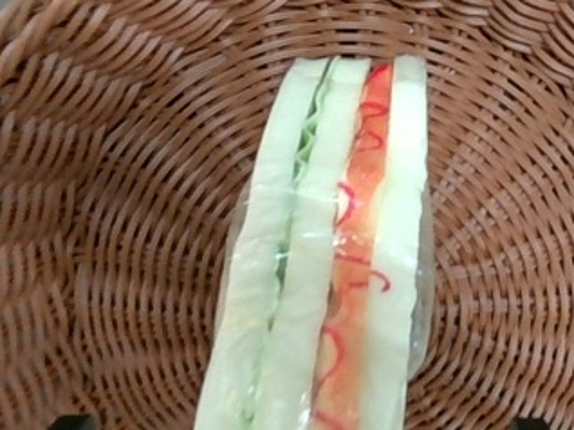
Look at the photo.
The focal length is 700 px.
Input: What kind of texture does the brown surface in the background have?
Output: It has a woven, wicker-like texture.
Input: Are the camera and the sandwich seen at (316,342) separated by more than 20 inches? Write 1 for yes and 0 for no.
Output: 0
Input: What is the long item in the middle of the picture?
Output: A wrapped sandwich
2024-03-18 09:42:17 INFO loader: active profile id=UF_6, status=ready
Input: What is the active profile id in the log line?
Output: UF_6
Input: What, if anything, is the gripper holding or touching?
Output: The gripper isn't visibly holding or touching anything.
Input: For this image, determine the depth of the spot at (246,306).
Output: 7.0 inches from the camera.
